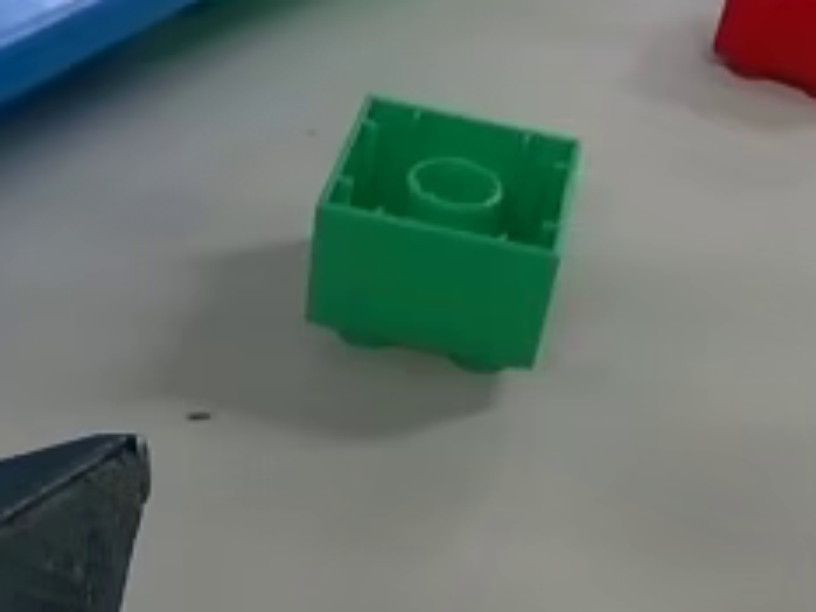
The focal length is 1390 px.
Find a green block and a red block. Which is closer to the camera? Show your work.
Green block: at (436, 250), depth ≈ 18.5 cm
Red block: at (810, 5), depth ≈ 27.3 cm
Compare the depths: 18.5 < 27.3
Closer: green block
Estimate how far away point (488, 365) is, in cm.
19.5
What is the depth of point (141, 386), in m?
0.183
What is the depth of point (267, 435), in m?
0.180
